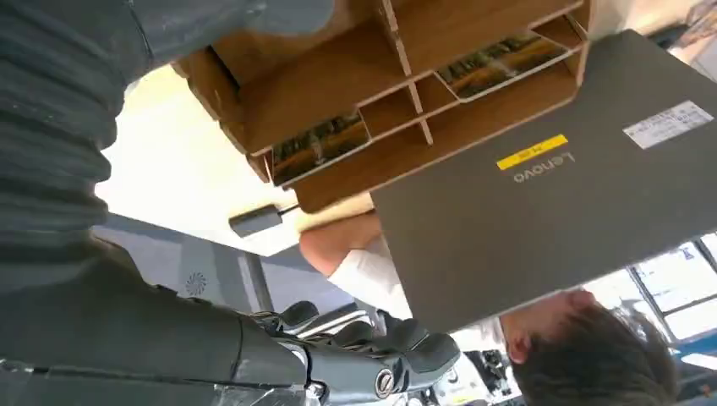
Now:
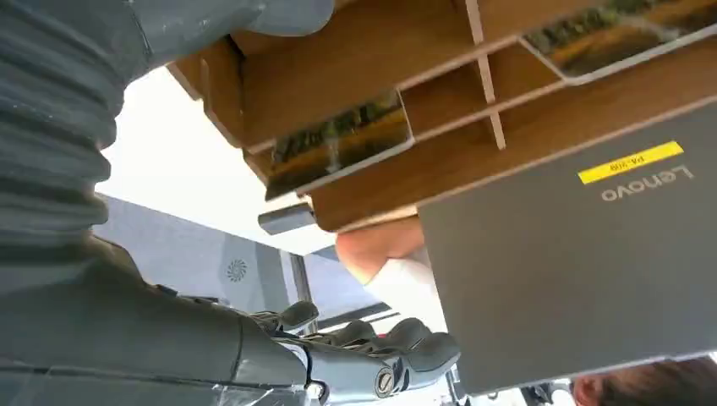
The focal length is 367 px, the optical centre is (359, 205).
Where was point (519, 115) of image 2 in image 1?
[438, 123]
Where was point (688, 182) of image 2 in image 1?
[575, 165]
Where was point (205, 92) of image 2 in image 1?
[221, 113]
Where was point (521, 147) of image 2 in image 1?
[444, 143]
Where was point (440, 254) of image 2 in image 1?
[395, 235]
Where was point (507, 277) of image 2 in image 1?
[448, 248]
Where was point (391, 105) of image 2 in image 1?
[354, 117]
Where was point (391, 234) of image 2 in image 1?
[351, 229]
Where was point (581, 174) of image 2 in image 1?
[499, 163]
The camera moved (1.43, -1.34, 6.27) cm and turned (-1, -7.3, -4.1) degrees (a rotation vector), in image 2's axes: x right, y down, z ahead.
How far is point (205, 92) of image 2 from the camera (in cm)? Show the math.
Match in image 1: (221, 113)
Lens distortion: small
Corrected for the turn = (221, 113) rotated by (1, 7.3, 4.1) degrees = (278, 102)
Parallax in x = 278 - 205 = 73 px
Pixels from centre = 278 - 359 = -81 px
Depth = (focal length · move right - pixels from centre · move ahead) / parallax = (367 · 1.43 - (-81) · 6.27) / 73 = (524.81 - (-507.87)) / 73 = 1032.68 / 73 = 14.1 cm
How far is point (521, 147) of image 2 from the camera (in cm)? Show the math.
Match in image 1: (444, 143)
Lens distortion: small
Corrected for the turn = (444, 143) rotated by (1, 7.3, 4.1) degrees = (500, 142)
Parallax in x = 500 - 521 = -21 px
Pixels from centre = 500 - 359 = 141 px
Depth = (focal length · move right - pixels from centre · move ahead) / parallax = (367 · 1.43 - 141 · 6.27) / (-21) = (524.81 - 884.07) / (-21) = -359.26 / (-21) = 17.1 cm
